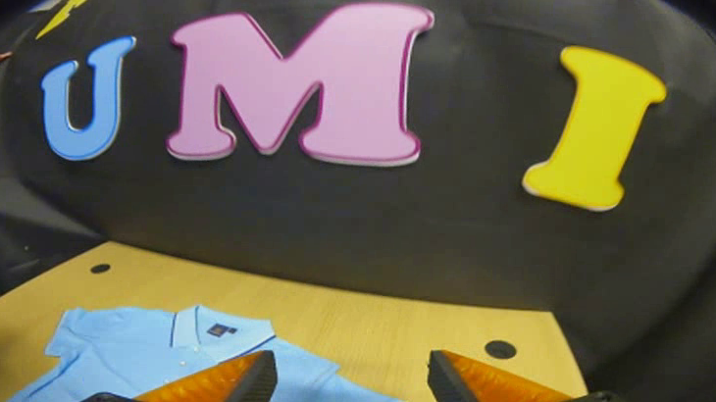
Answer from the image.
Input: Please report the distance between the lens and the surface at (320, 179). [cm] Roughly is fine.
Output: The surface at (320, 179) sits about 40cm away.
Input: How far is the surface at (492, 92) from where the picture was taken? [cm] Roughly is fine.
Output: It's roughly 31cm from the lens.
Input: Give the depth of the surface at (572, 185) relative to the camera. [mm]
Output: The depth is 336mm.
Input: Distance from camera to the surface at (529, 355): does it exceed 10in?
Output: Yes
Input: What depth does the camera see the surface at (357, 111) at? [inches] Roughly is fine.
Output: Depth: 14in.
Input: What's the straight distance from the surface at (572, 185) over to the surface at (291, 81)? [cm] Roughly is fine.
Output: It's about 41cm.
